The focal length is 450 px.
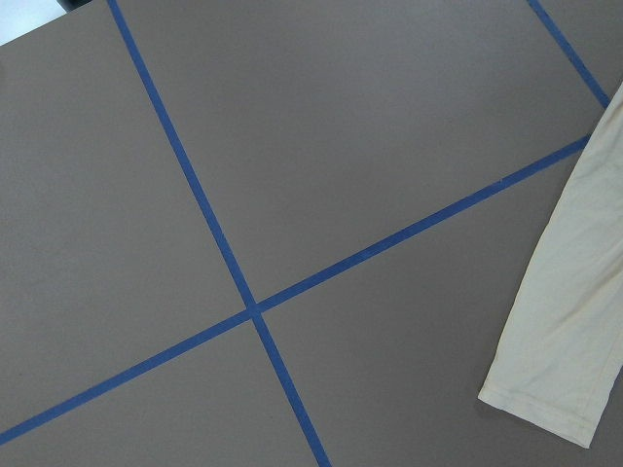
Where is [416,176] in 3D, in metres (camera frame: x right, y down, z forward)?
(0.102, -0.059, 0.444)

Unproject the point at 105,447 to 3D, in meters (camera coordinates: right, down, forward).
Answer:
(-0.188, 0.193, 0.412)

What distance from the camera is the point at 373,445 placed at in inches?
15.63

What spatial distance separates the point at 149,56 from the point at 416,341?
1.335 feet

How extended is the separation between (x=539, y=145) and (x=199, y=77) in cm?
35.5

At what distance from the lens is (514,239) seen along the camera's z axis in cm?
42.5

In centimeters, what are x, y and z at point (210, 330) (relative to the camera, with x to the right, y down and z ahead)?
(-9.6, 8.9, 42.7)

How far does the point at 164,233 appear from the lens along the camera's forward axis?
0.45 meters

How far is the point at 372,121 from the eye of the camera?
18.10 inches

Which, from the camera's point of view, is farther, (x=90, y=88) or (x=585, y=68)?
(x=90, y=88)

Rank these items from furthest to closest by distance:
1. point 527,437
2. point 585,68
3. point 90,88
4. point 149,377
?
point 90,88
point 585,68
point 149,377
point 527,437

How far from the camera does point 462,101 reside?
45.7 cm

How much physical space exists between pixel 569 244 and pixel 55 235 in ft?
1.64

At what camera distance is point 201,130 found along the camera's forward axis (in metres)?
0.47

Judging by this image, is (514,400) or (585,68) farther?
(585,68)

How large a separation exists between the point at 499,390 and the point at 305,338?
0.18 meters

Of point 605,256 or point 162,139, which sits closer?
point 605,256

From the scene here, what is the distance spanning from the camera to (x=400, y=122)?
1.500ft

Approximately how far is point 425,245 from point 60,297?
0.36 meters

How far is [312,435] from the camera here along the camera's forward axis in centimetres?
40.2

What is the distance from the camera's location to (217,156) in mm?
464

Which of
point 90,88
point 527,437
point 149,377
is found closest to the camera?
point 527,437

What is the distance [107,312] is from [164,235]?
0.298ft
